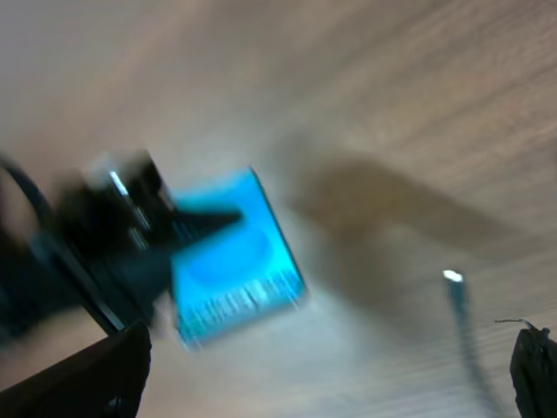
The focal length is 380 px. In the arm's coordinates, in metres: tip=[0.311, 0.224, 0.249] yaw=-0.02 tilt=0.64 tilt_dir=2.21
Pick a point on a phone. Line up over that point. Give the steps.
Phone: pixel (238, 280)
Spot straight below the gripper: (455, 266)
Error right in the picture: about -0.094 m
Error up in the picture: about 0.002 m
Picture right, in the arm's axes = (cos(yaw), sin(yaw)) = (cos(-0.02), sin(-0.02)) = (1.000, -0.020)
Picture up, in the arm's axes = (-sin(yaw), cos(yaw)) = (0.020, 1.000)
Move = error right * picture right + error up * picture up = -0.094 * (1.000, -0.020) + 0.002 * (0.020, 1.000) = (-0.094, 0.004) m
Goal = tip + move = (0.311, 0.224) + (-0.094, 0.004) = (0.217, 0.228) m
Length of the move = sqrt((-0.094)^2 + 0.004^2) = 0.094 m
Already lined up (within 0.02 m)? 0.094 >= 0.02, so no
